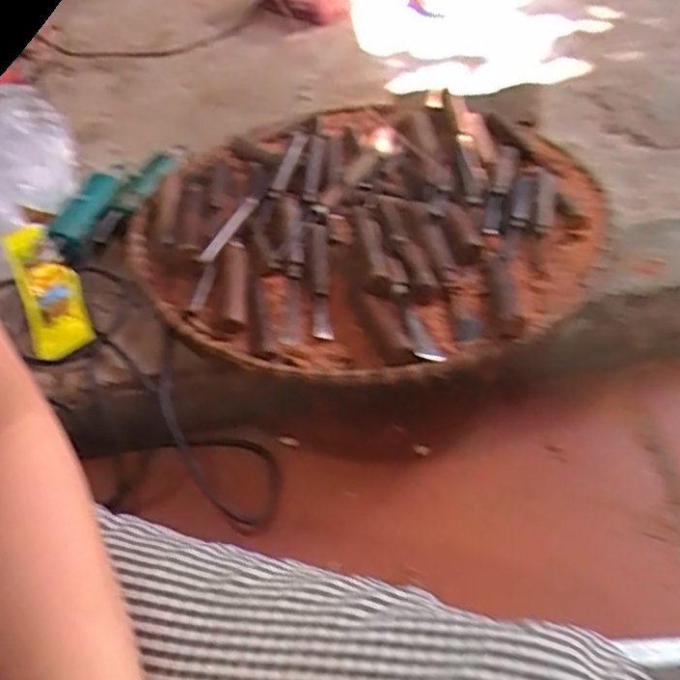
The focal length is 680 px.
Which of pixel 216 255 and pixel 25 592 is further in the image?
pixel 216 255

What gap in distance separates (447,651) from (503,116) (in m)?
0.770

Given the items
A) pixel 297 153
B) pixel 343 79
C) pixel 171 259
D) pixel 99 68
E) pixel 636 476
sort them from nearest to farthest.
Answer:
pixel 636 476, pixel 171 259, pixel 297 153, pixel 343 79, pixel 99 68

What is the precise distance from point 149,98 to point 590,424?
0.897 metres

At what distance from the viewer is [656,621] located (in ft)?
1.799

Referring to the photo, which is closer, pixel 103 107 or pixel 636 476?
pixel 636 476

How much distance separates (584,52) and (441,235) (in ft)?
2.680

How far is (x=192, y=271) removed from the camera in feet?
2.242

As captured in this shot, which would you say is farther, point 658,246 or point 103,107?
point 103,107

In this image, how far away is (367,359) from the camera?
24.03 inches

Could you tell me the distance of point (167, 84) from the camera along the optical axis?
118.7cm

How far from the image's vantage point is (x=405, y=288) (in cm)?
64.2

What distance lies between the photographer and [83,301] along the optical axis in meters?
0.696

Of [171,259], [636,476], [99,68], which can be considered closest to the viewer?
[636,476]

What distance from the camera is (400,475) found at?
655mm

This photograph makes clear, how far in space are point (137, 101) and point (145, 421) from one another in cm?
70.1

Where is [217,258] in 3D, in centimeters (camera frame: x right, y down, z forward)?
(-12.6, -8.3, 69.4)

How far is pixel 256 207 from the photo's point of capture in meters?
0.731

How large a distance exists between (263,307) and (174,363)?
0.104 meters

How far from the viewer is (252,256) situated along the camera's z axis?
0.695 m

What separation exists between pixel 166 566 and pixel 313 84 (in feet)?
2.872

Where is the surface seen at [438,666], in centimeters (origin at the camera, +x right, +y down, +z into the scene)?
(4.7, 15.8, 32.5)

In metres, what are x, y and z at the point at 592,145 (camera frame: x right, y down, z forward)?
(0.354, -0.273, 0.948)
